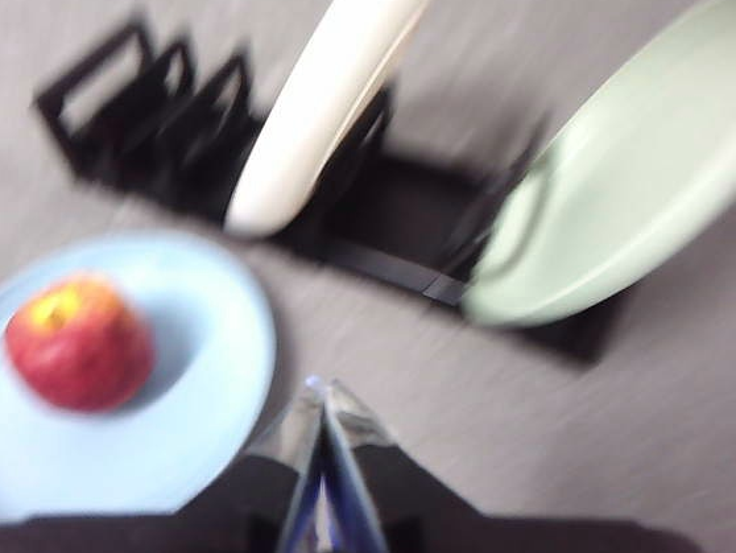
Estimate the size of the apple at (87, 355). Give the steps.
Physical size ≈ 7.4 cm
Endpoints: (37, 294), (125, 401)
Size in pixels = √((125 - 37)² + (401 - 294)²) = 139 px
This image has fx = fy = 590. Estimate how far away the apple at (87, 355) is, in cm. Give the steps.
Distance = focal length · physical size / size in pixels = 590 · 7.4 / 139 = 31.4 cm
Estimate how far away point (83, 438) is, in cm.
33.6
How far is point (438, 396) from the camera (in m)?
0.340
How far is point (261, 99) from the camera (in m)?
0.524
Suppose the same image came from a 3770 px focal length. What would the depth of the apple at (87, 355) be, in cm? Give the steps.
Distance = focal length · physical size / size in pixels = 3770 · 7.4 / 139 = 200.7 cm
